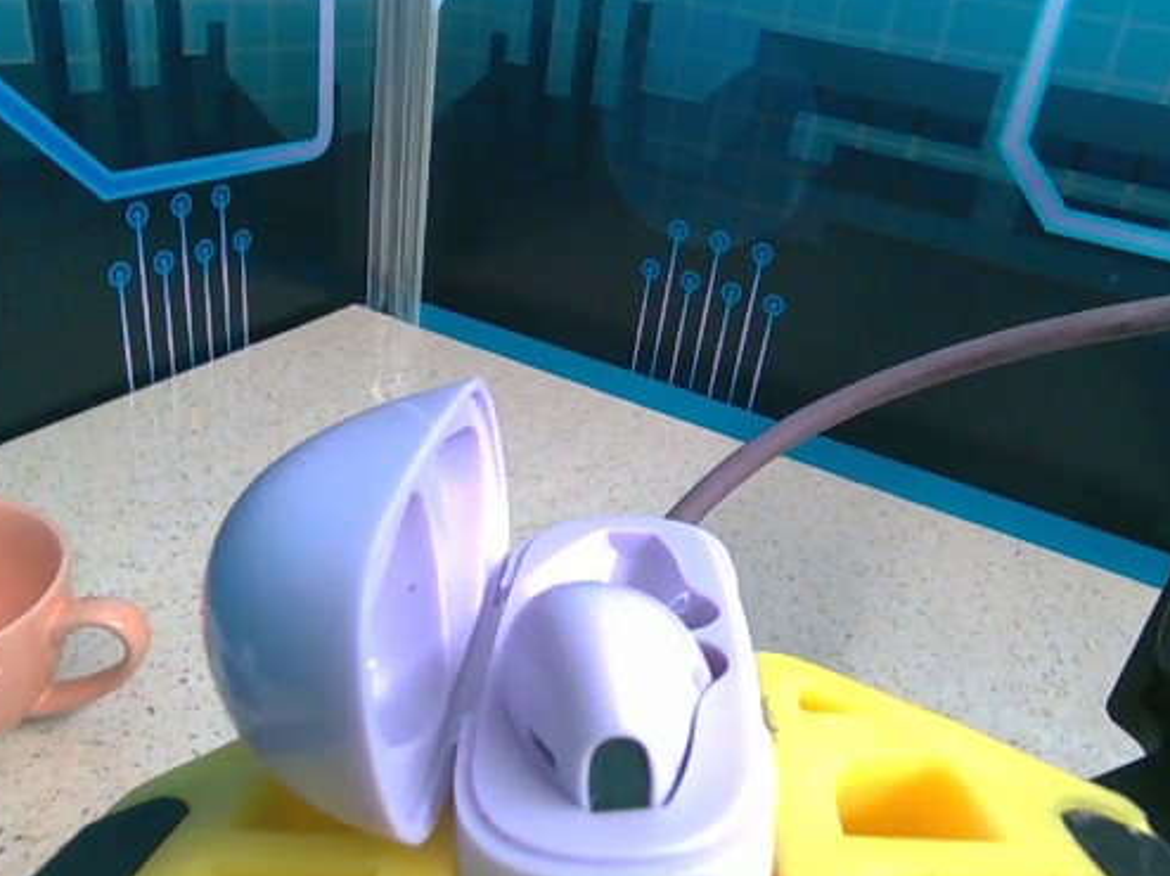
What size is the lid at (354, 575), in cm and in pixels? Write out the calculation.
True size ~ 2.9 cm
Endpoints: (301, 795), (396, 402)
Size in pixels = sqrt((396 - 301)**2 + (795 - 402)**2) = 404 px
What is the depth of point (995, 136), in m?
0.63
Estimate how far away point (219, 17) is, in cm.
64.5
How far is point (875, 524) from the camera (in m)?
0.64
